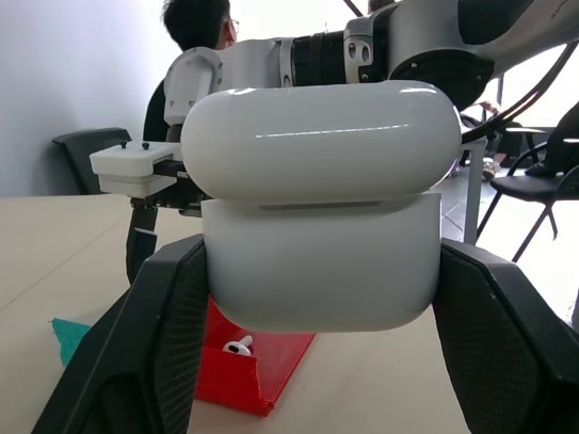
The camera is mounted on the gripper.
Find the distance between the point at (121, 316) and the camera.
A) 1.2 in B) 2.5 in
B) 2.5 in
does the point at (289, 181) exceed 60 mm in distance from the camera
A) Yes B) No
A) Yes
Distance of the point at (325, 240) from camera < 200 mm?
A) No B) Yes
B) Yes
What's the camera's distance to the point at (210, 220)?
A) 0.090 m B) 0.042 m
A) 0.090 m
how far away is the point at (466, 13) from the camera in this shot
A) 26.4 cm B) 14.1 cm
A) 26.4 cm
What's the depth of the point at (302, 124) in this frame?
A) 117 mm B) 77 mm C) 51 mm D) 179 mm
B) 77 mm
